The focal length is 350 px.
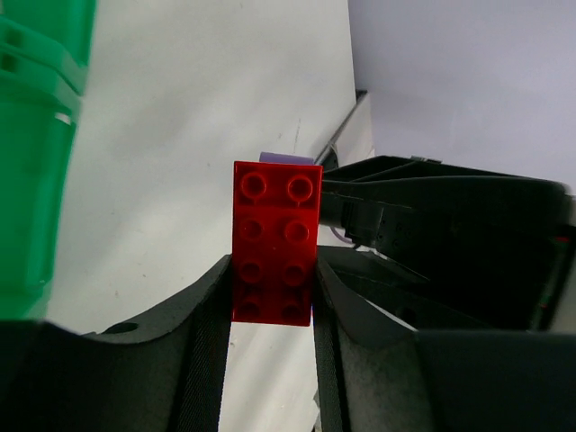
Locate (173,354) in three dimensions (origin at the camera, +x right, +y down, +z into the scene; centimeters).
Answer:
(-2.2, 2.7, 6.8)

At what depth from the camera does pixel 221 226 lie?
1.279ft

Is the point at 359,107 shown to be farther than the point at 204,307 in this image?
Yes

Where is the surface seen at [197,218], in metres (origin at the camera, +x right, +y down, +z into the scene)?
(-0.089, 0.000, 0.354)

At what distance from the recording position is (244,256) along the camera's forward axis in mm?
131

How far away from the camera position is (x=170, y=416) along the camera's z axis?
73 mm

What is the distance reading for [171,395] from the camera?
0.224 feet

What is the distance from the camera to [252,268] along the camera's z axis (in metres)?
0.131

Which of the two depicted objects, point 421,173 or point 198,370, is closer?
point 198,370

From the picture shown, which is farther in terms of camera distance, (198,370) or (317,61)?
(317,61)

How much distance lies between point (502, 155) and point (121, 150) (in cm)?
67.2

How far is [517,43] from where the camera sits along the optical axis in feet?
1.739

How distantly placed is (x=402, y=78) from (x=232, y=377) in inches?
22.93

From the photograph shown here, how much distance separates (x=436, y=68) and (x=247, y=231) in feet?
2.015

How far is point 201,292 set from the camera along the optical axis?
3.92 inches

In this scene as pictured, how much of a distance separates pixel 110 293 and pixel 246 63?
0.859 ft

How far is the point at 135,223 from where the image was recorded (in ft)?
0.949

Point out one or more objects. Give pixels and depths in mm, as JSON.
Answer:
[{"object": "green tray", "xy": [36, 153], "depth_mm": 180}]
